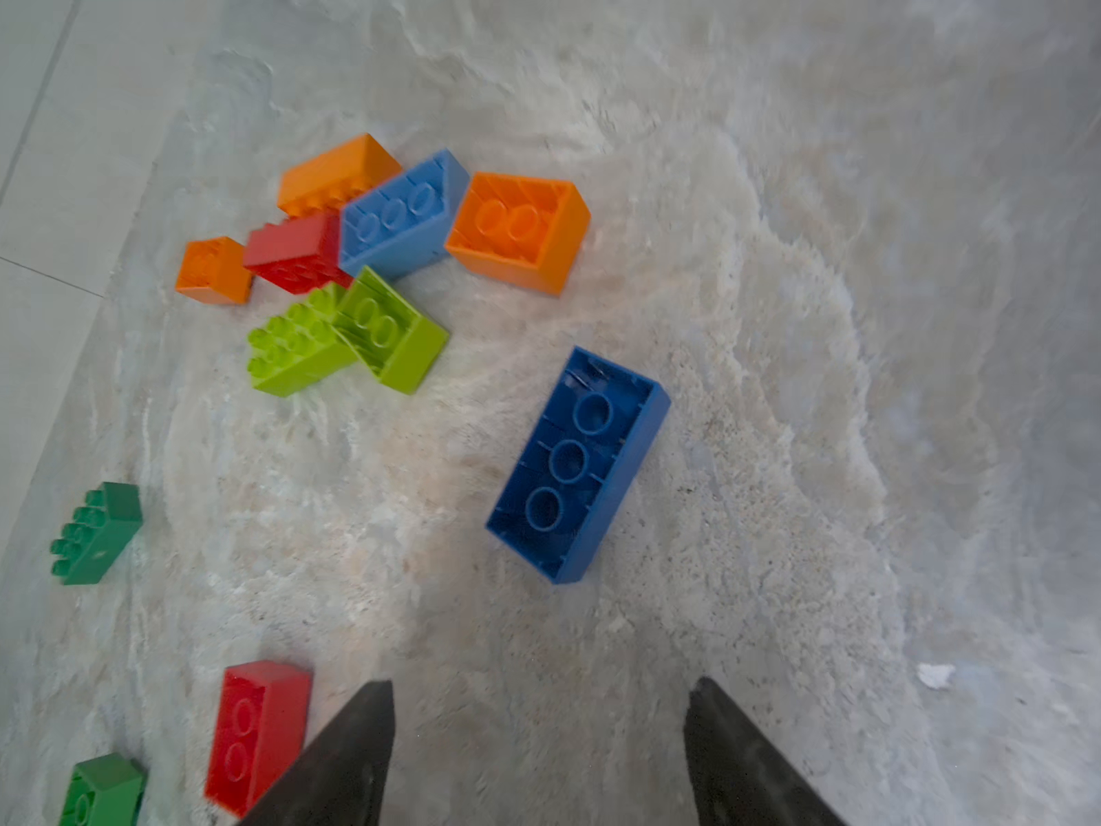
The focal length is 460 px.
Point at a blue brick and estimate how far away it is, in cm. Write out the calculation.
Position in the image: (401, 219)
Edge pixels: (382, 183), (428, 263)
Apparent span = √((428 - 382)² + (263 - 183)²) = 92 px
True span ≈ 3.9 cm
Distance from the camera = focal length × true span / apparent span = 460 × 3.9 / 92 = 19.5 cm
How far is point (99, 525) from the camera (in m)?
0.28
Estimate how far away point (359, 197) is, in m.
0.21
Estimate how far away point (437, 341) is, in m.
0.19
